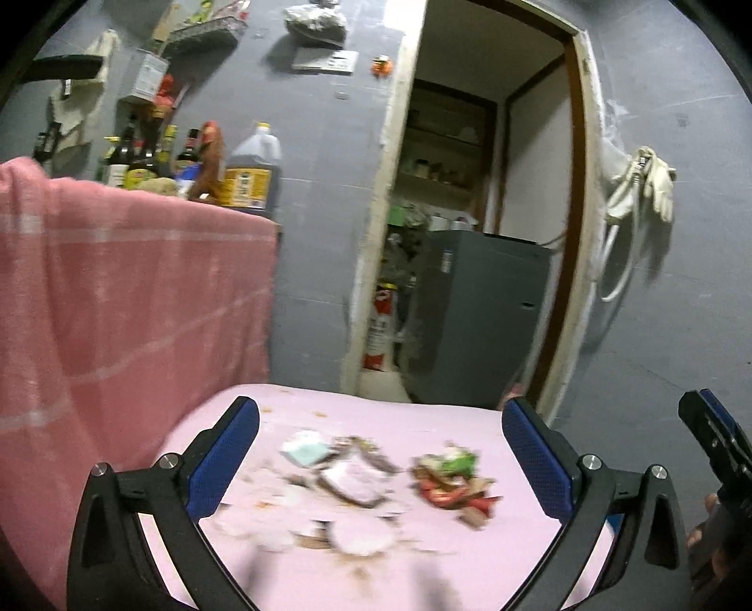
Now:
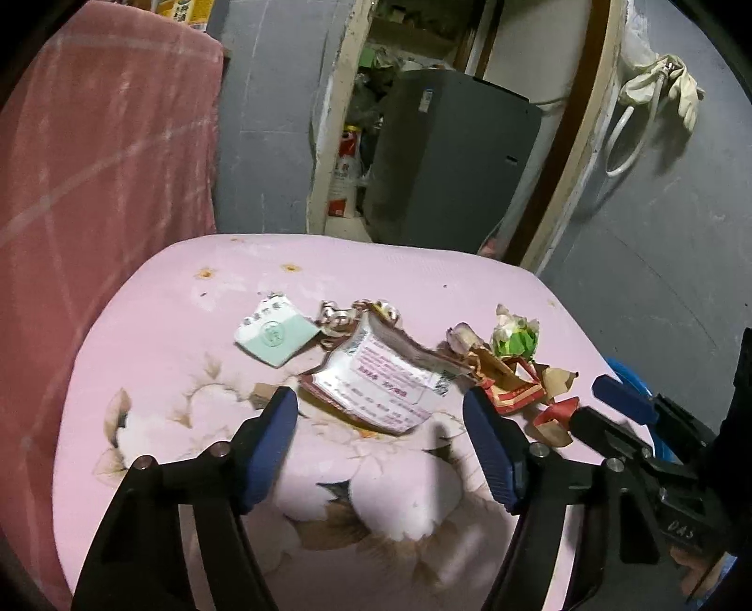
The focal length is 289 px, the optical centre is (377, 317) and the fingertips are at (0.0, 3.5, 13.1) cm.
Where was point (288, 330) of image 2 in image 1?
[313, 449]
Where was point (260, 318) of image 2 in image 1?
[296, 440]
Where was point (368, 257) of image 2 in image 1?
[373, 410]
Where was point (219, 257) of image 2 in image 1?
[273, 402]
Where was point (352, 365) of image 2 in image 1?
[342, 468]
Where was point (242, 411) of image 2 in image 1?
[283, 483]
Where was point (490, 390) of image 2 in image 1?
[430, 491]
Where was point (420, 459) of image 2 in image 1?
[375, 519]
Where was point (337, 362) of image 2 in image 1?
[334, 466]
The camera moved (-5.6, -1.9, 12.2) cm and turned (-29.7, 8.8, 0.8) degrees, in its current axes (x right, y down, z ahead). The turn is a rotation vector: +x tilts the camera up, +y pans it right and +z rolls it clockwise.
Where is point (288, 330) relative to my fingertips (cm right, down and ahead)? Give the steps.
In image 1: (313, 449)
Lens distortion: too large to triangulate
Estimated depth ≈ 16.1 cm
Right of the camera ≈ -5.2 cm
Down from the camera ≈ 0.8 cm
From the fingertips = (right, down, depth) − fingertips = (-5.2, 0.8, 16.1) − (0.0, 3.5, 13.1) = (-5.2, -2.7, 3.0) cm
Between the fingers? no
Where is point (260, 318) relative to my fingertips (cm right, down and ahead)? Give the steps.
In image 1: (296, 440)
Lens distortion: too large to triangulate
Estimated depth ≈ 15.6 cm
Right of the camera ≈ -6.7 cm
Down from the camera ≈ 0.1 cm
From the fingertips = (right, down, depth) − fingertips = (-6.7, 0.1, 15.6) − (0.0, 3.5, 13.1) = (-6.7, -3.4, 2.5) cm
Between the fingers? no
